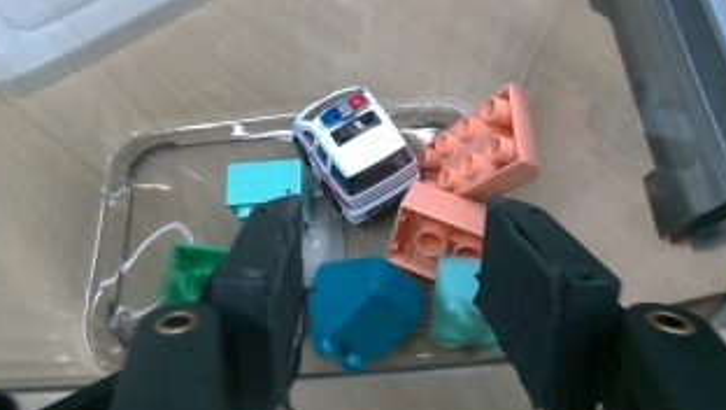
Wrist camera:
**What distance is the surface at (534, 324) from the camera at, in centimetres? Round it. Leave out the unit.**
8

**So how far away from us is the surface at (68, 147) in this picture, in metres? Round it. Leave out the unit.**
0.26

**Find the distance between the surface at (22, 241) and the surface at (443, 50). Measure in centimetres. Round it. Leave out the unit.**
24

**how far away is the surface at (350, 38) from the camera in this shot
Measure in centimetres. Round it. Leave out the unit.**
28

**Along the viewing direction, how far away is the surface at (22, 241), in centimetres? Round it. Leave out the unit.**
25

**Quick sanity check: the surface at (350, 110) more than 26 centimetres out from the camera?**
no

